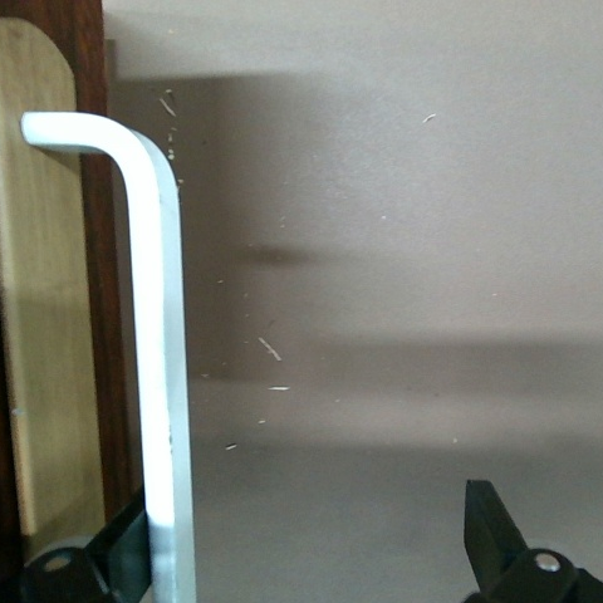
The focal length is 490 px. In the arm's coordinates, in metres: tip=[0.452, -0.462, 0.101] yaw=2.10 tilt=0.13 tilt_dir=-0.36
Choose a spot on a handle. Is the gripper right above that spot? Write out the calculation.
Handle: at (163, 364)
Where the gripper would land: (356, 383)
Offset right in the picture ≈ -0.031 m
Offset up in the picture ≈ 0.056 m
Picture right, in the arm's axes = (cos(yaw), sin(yaw)) = (cos(2.10), sin(2.10)) = (-0.505, 0.863)
Picture up, in the arm's axes = (-sin(yaw), cos(yaw)) = (-0.863, -0.505)
Move = offset right × picture right + offset up × picture up = -0.031 × (-0.505, 0.863) + 0.056 × (-0.863, -0.505) = (-0.033, -0.055) m
Target = tip + move = (0.452, -0.462) + (-0.033, -0.055) = (0.419, -0.517) m
Length of the move = √((-0.033)² + (-0.055)²) = 0.064 m
Lined up (within 0.02 m)? 0.064 ≥ 0.02, so no
